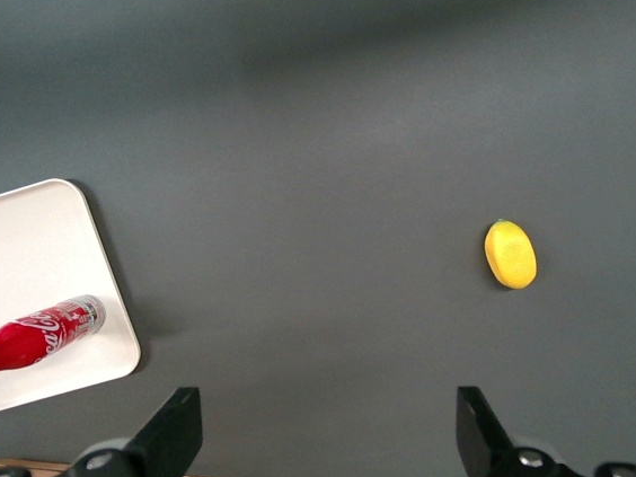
Suppose you drive the end effector forward by 20 centimetres. Would you still come up short of the bottle? yes
In which direction and by how much should the end effector translate sideways to align with the bottle? Reply in plain English. 29.1 centimetres to the left to line up with the bottle.
